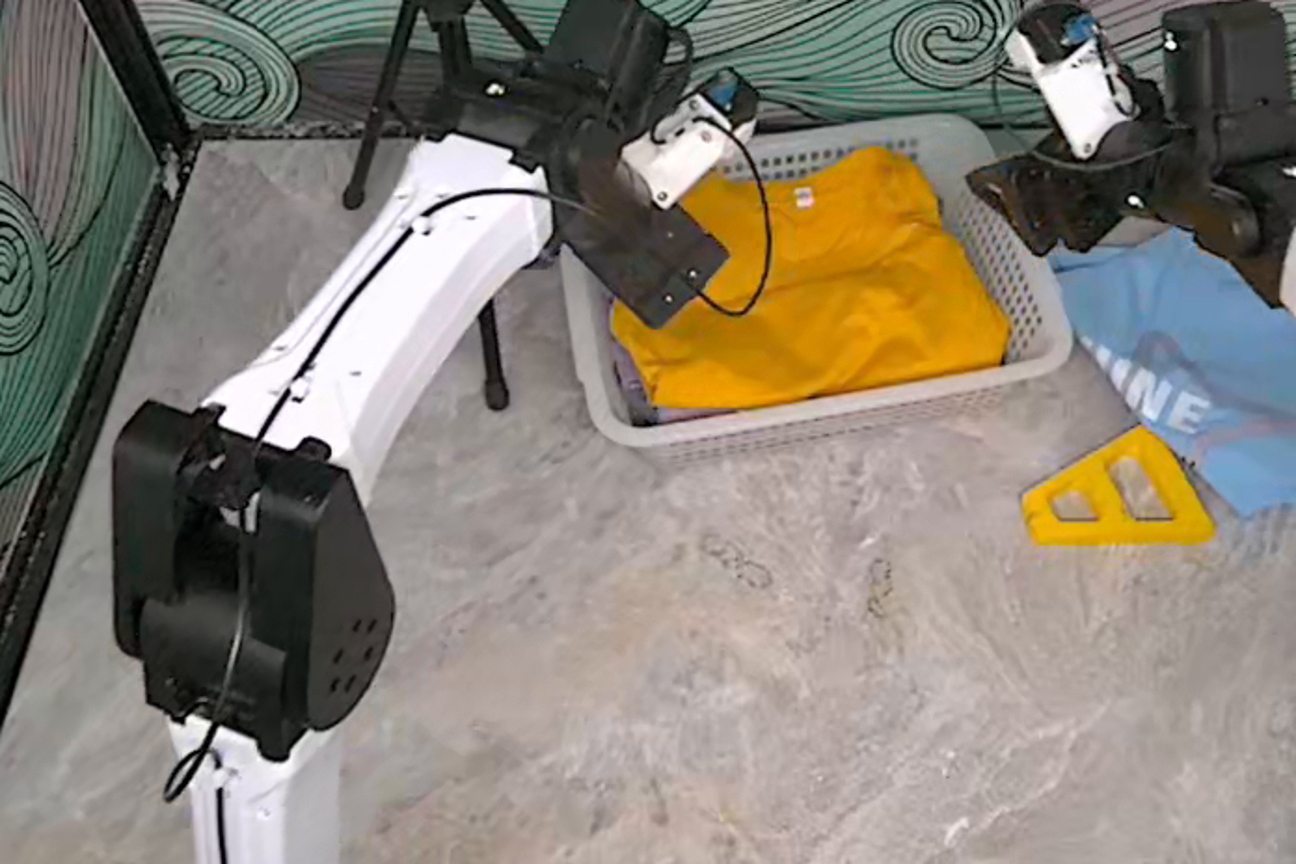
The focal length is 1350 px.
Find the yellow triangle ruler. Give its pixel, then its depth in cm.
(1129, 486), 100.3 cm
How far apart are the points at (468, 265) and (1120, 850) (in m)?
0.556
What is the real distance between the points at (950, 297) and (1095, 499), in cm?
18.1
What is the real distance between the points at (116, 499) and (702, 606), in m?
0.506
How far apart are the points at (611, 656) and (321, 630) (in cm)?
43.3
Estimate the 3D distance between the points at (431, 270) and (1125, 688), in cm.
57.9
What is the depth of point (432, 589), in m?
0.951
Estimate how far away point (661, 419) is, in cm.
95.9
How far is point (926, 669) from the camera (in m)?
0.914
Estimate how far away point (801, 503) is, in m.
0.993
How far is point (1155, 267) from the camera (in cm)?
111.7
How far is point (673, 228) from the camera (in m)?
0.807
